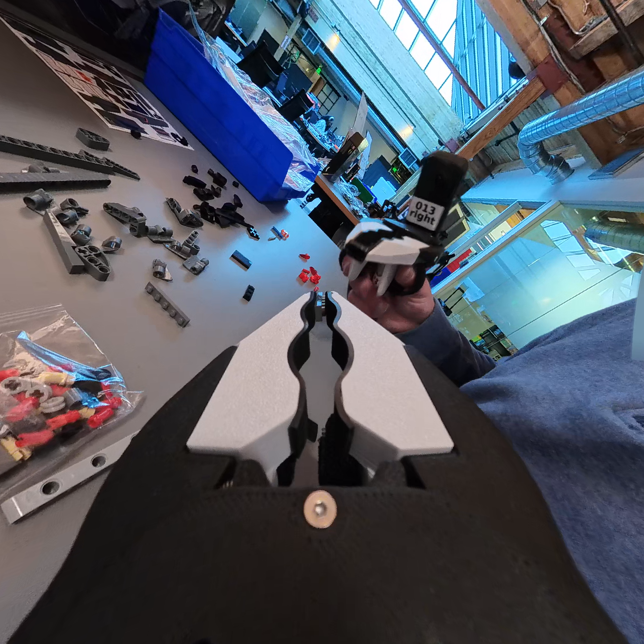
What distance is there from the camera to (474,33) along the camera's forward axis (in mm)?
4262

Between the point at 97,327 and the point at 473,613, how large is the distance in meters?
0.201

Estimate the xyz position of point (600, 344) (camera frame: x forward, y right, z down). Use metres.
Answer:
(0.251, 0.258, 0.021)

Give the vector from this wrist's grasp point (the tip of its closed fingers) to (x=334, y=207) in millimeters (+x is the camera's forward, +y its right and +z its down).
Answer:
(1516, 77, -693)

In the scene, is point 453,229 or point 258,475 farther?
point 453,229

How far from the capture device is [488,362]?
430 millimetres

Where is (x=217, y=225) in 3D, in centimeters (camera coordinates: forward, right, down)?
(33.8, -13.0, -12.0)

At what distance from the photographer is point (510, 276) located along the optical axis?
3.338 meters

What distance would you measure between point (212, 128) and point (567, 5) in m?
4.542

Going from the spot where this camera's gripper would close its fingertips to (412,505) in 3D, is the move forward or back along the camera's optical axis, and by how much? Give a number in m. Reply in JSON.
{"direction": "back", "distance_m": 0.102}

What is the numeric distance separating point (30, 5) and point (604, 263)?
3.611 meters

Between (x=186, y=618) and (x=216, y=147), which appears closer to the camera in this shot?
(x=186, y=618)

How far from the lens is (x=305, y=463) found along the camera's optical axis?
8.12 inches

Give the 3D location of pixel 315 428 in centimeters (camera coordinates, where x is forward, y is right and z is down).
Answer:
(23.2, -0.6, 9.1)

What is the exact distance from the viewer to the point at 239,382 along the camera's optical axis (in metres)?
0.080

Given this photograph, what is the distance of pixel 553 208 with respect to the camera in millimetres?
3497

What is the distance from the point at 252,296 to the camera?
0.296m

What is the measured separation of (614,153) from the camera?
313.4 cm

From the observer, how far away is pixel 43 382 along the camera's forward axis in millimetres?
120

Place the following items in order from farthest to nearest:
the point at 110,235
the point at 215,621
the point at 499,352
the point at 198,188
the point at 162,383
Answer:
the point at 499,352, the point at 198,188, the point at 110,235, the point at 162,383, the point at 215,621

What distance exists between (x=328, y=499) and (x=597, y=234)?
4.730 metres

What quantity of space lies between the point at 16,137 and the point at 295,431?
12.17 inches

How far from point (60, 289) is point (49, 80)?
11.16 inches

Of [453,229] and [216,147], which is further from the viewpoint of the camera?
[453,229]

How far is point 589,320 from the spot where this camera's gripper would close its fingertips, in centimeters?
34.1

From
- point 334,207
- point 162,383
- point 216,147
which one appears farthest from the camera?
point 334,207

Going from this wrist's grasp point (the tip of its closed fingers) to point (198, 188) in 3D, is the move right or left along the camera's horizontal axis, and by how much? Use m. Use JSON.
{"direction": "left", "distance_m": 0.158}
